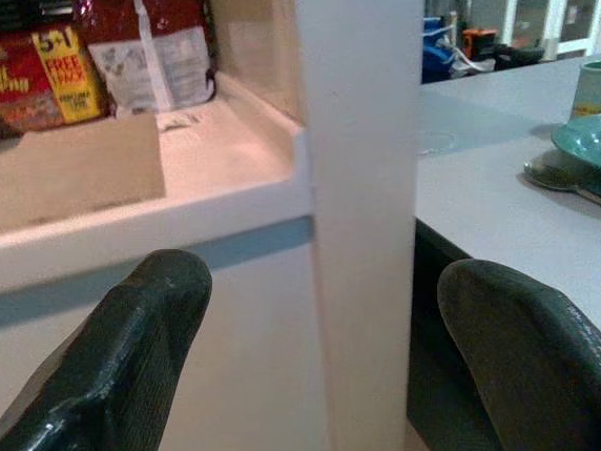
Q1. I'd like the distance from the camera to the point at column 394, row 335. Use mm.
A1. 454 millimetres

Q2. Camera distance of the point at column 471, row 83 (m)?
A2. 0.871 metres

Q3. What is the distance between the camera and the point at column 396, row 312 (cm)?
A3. 43.7 centimetres

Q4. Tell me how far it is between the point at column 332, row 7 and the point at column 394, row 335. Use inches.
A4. 12.7 inches

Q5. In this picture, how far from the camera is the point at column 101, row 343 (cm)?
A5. 6.2 centimetres

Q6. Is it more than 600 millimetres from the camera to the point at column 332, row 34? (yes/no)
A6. No

